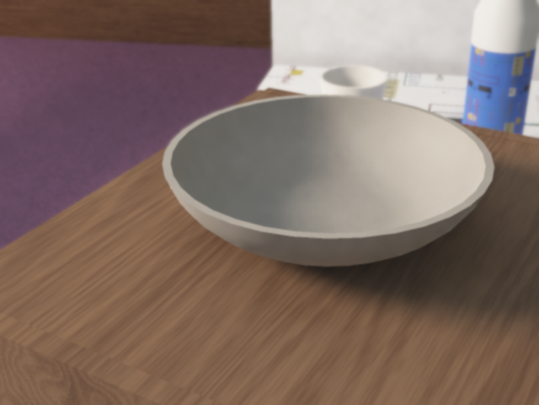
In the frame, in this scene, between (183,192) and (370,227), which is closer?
(183,192)

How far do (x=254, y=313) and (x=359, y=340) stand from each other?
35mm

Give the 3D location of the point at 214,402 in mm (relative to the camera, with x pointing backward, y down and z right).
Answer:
(-215, 55, -15)

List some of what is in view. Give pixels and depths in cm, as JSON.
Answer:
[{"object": "bowl", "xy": [328, 177], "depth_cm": 32.5}]

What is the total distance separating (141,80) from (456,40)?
8.299 ft

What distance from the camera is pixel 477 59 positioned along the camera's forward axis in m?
0.92

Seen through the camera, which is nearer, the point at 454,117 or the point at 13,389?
the point at 13,389

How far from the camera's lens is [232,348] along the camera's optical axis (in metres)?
0.23

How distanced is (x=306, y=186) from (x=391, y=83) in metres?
0.96

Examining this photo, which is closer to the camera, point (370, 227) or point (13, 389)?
point (13, 389)

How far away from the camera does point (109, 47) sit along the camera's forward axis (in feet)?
13.35

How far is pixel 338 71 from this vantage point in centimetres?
103.5

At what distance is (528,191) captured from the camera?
0.32 metres

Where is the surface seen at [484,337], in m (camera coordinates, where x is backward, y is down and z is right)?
(-0.238, 0.041, 0.066)

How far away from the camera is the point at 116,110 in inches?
129.88

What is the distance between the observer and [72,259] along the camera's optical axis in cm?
28.0

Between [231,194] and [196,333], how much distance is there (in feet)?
0.26

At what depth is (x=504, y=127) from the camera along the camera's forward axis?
942 mm
